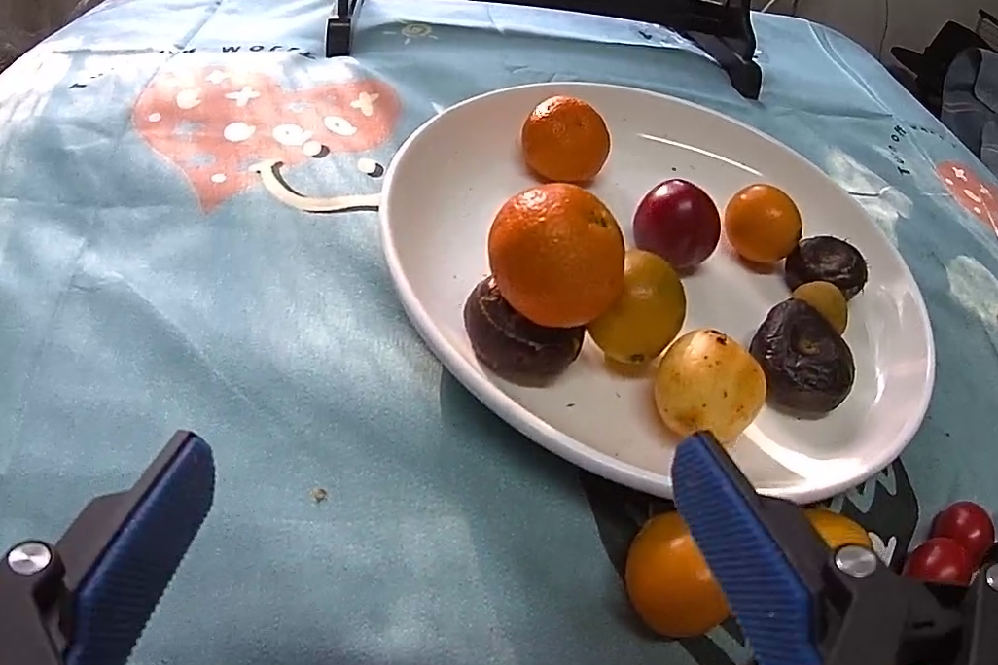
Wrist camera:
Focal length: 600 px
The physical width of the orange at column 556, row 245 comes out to 4.2 cm.
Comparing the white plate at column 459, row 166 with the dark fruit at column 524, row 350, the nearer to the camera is the dark fruit.
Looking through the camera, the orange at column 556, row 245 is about 17.3 cm away.
